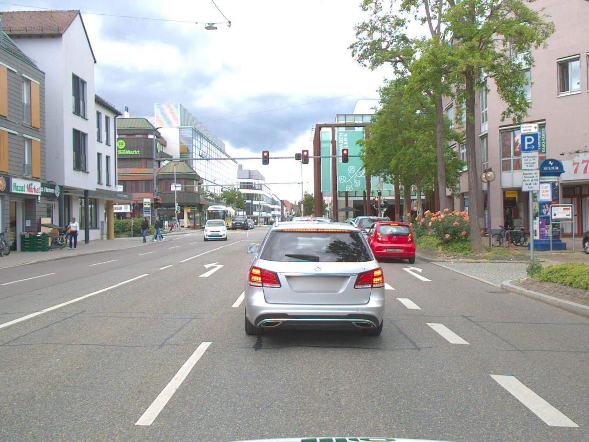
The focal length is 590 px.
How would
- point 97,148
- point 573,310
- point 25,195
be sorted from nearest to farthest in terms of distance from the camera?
point 573,310, point 25,195, point 97,148

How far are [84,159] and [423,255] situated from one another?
23.9 m

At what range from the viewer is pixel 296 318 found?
691 centimetres

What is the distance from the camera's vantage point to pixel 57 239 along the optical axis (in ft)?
107

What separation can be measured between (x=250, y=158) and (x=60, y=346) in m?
39.5

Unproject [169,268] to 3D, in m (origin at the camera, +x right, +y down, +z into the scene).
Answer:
(-3.70, 1.35, 17.82)

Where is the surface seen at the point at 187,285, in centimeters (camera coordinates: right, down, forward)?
(-243, 140, 1373)

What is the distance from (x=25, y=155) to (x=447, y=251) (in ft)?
68.3

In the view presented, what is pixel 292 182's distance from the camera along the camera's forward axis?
7635cm

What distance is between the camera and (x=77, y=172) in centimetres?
3628

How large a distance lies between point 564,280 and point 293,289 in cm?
776

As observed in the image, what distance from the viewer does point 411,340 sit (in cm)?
758

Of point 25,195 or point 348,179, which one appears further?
point 348,179

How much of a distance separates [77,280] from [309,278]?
974 centimetres

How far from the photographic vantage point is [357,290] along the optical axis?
7.01m

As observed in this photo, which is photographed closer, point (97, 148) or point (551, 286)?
point (551, 286)

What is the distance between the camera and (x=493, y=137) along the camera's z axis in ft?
132

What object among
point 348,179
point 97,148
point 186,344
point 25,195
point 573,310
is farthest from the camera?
point 348,179

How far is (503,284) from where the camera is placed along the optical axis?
1437cm

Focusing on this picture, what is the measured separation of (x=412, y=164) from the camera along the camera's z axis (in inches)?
1259

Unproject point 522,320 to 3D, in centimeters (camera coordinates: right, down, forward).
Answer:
(358, 148, 922)

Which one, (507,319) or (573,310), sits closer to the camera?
(507,319)

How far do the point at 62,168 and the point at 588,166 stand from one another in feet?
102
